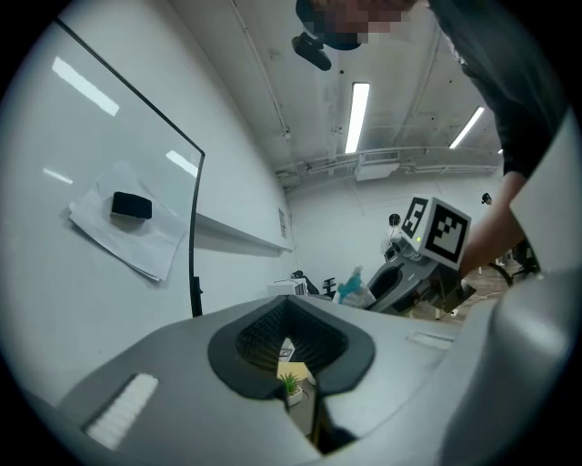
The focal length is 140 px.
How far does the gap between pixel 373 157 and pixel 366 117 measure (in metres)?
1.014

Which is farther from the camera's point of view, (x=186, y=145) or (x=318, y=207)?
(x=318, y=207)

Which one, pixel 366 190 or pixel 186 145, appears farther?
pixel 366 190

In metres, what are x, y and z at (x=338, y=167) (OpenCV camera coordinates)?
(1.261, -1.682, 3.296)

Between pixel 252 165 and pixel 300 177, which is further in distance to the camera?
pixel 300 177

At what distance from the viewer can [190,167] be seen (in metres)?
0.481

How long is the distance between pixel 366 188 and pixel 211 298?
399.4 centimetres

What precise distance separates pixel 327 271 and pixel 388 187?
283.7 centimetres

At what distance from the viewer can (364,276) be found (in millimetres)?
2845

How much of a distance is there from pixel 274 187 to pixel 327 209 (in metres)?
1.537

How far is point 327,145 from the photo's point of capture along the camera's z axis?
2703 millimetres

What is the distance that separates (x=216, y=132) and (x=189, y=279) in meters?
1.276

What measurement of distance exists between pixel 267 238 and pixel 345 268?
2.119m

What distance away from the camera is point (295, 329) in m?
0.093

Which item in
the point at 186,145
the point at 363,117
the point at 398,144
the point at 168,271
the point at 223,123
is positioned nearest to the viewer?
the point at 168,271

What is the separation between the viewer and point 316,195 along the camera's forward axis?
364.1 cm

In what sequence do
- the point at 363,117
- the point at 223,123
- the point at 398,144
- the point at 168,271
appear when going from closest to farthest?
the point at 168,271 < the point at 223,123 < the point at 363,117 < the point at 398,144

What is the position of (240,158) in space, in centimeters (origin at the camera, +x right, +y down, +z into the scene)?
(-58.0, -84.9, 142.8)

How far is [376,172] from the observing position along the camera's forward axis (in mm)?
3064

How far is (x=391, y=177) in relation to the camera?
3.236m

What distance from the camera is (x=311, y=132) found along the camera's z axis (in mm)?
2369

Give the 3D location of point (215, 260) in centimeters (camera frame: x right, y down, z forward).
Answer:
(-59.0, 22.5, 98.1)

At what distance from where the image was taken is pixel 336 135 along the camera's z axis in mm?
2450
